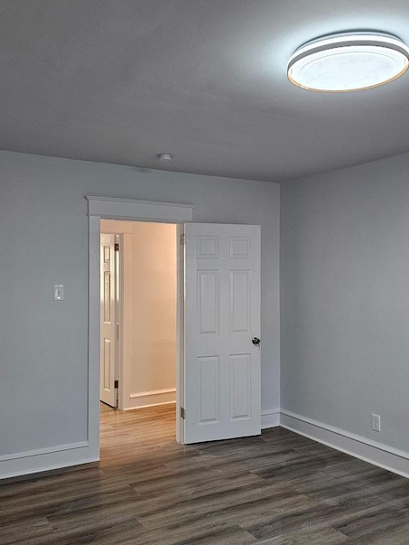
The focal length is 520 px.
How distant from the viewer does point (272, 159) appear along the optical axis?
4.30 metres

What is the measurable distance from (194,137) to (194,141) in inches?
3.7

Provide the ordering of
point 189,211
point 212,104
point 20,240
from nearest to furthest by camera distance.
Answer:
point 212,104 < point 20,240 < point 189,211

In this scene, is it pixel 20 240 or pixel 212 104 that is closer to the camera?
pixel 212 104

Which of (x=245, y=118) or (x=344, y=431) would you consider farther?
(x=344, y=431)

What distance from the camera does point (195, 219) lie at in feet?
16.2

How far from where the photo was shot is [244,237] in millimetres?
5038

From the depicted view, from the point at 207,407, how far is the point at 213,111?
2.83m

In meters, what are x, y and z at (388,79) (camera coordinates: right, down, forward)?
(0.80, -0.84, 2.29)

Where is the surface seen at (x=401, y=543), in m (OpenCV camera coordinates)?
(1.14, 1.56, 2.97)

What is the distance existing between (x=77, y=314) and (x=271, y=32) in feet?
9.58

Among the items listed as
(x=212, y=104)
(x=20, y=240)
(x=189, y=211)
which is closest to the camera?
(x=212, y=104)

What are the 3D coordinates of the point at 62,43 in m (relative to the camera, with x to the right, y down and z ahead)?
(-0.58, -0.94, 2.15)

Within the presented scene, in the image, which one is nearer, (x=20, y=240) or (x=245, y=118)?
(x=245, y=118)

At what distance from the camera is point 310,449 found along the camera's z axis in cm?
465

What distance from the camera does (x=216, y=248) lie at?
16.1 feet

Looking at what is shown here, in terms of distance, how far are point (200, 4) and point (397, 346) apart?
3.15 metres

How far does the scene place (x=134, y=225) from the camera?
6.27 meters

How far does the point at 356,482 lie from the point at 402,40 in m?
3.10

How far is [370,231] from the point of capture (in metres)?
4.38

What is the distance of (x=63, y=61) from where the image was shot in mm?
2330

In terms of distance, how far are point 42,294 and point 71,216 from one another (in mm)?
679

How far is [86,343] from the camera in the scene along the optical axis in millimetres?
4349
